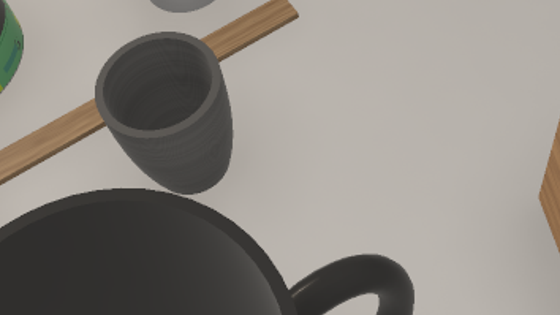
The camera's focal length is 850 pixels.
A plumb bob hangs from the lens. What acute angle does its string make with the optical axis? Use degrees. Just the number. 31
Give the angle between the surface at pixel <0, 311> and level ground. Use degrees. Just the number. 89
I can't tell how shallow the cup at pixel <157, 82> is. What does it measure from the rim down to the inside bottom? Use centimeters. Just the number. 4.9
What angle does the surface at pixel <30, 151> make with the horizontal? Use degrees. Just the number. 1
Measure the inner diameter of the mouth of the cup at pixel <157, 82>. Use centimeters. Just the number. 3.9
